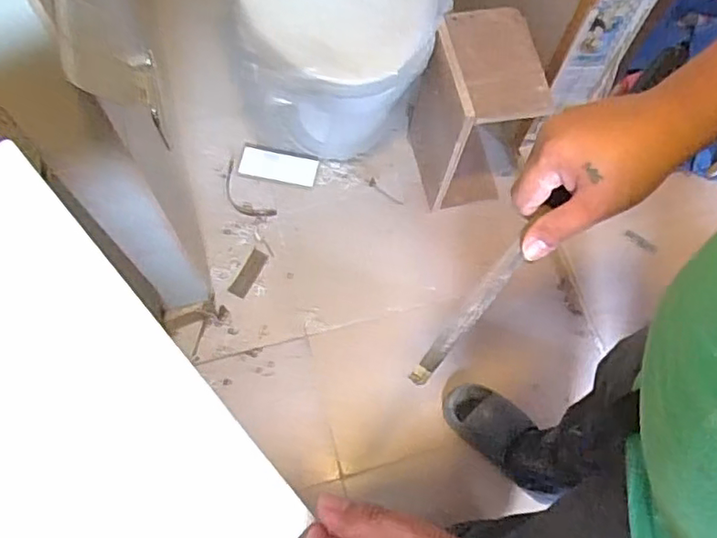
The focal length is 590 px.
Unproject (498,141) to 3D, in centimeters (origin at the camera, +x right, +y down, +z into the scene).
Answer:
(34.7, -31.5, 146.4)

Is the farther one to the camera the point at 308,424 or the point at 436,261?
the point at 436,261

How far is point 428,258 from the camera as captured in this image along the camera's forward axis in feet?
4.53

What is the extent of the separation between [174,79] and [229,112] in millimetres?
164

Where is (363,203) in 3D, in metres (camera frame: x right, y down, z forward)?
(0.012, -0.157, 1.425)

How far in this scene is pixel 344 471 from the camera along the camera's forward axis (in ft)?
4.02

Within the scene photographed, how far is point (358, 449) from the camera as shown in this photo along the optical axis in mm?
1247

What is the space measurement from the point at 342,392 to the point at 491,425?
31.9cm

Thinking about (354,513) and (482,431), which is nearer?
(354,513)

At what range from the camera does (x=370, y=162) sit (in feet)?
4.79

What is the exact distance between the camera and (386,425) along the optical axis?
1.27 meters

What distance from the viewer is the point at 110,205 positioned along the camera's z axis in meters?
0.86

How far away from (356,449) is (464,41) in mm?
836

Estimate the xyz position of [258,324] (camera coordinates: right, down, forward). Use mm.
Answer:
(-221, 122, 1306)

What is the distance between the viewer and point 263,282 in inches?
53.00

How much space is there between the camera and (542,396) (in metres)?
1.29

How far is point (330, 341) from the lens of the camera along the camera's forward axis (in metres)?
1.30

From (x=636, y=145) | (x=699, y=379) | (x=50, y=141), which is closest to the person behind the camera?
(x=699, y=379)

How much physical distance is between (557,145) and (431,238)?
100.3 cm

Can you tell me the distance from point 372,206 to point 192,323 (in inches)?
19.56

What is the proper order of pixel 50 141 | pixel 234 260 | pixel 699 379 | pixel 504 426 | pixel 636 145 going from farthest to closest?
pixel 234 260
pixel 504 426
pixel 50 141
pixel 636 145
pixel 699 379

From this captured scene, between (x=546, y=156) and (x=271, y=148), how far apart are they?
1.15m

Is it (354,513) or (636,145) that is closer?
(354,513)
